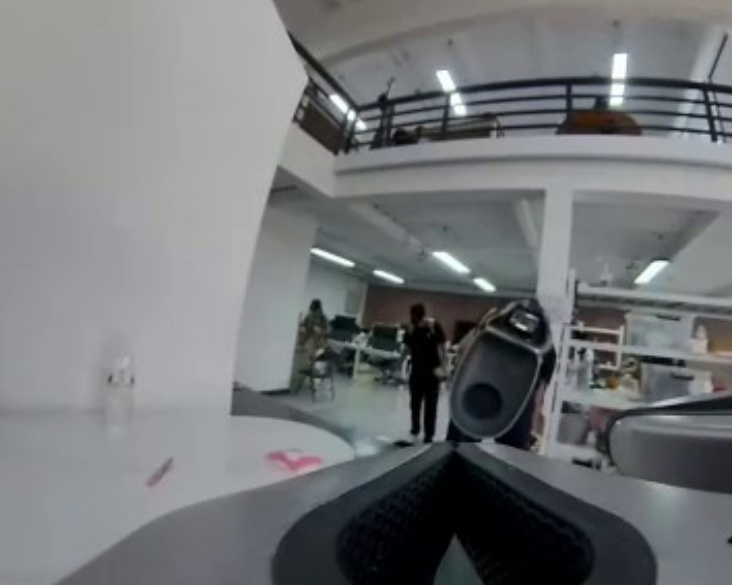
### How far is the spot at (319,65) beyond the spot at (580,424) as seen from the camera?
A. 1.14 meters
B. 1.92 meters
A

### Is it the spot at (540,182) or the spot at (470,164) that's farther from the camera?
A. the spot at (470,164)
B. the spot at (540,182)
A

### The spot at (422,56) and the spot at (631,154): which of them is farther from the lens?
A. the spot at (422,56)
B. the spot at (631,154)
A

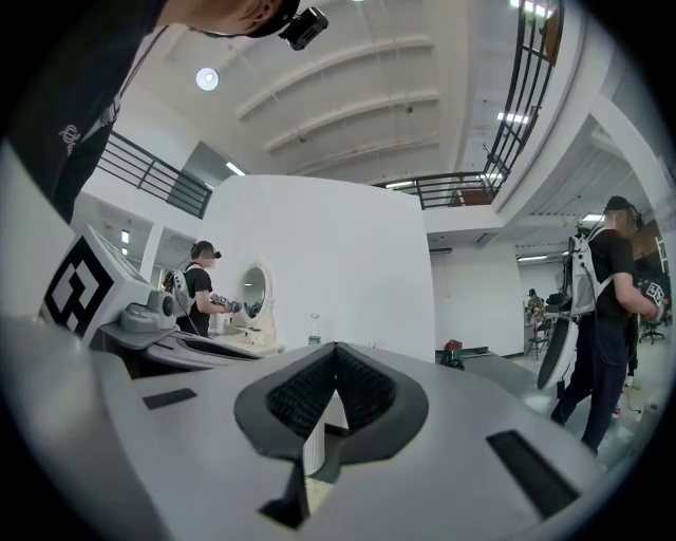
### How far is the spot at (414,126) beyond the spot at (269,221) as seen from the camera?
A. 0.52 meters
B. 0.97 meters
C. 1.80 meters
C

### Is it the spot at (296,168) or the spot at (371,301) that's farther from the camera?
A. the spot at (296,168)
B. the spot at (371,301)
A

### The spot at (461,329) and the spot at (381,181): which of them is farther from the lens?
A. the spot at (381,181)
B. the spot at (461,329)
A

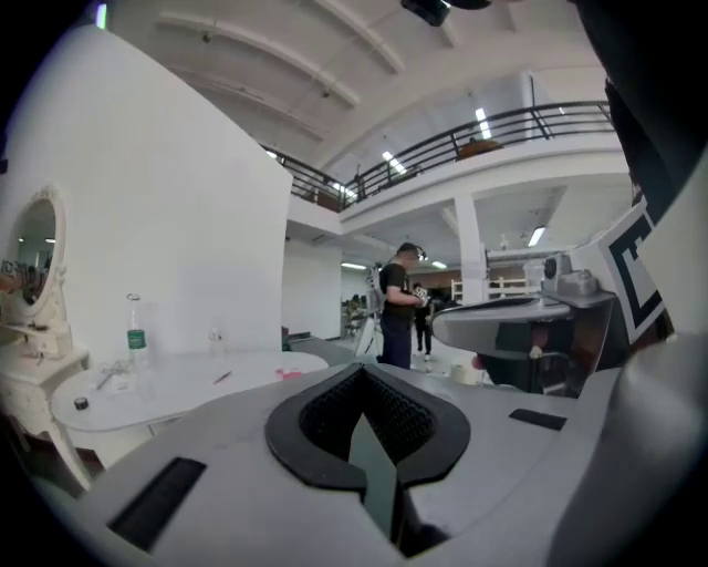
### How far is the spot at (343,138) beyond the spot at (211,357) as seen from the camera?
A. 6.66 meters
B. 3.06 meters
B

### Is it the spot at (401,144) or the spot at (206,294) that's farther from the camera?
A. the spot at (401,144)
B. the spot at (206,294)
A

### The spot at (383,148) and the spot at (355,133): which of them is farther from the lens?
A. the spot at (383,148)
B. the spot at (355,133)
A

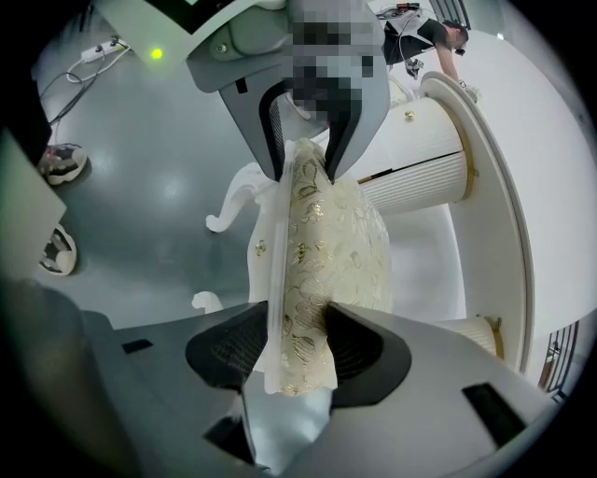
### How far is the spot at (303,115) beyond the spot at (296,194) as seen from the camera?
A. 0.52 meters
B. 0.97 meters
C. 0.28 meters
B

### Is it the spot at (396,193) or the spot at (195,250) that's farther from the camera?
A. the spot at (396,193)
B. the spot at (195,250)
A

### The spot at (176,181) and the spot at (318,294): which of them is farther from the lens?
A. the spot at (318,294)
B. the spot at (176,181)
B

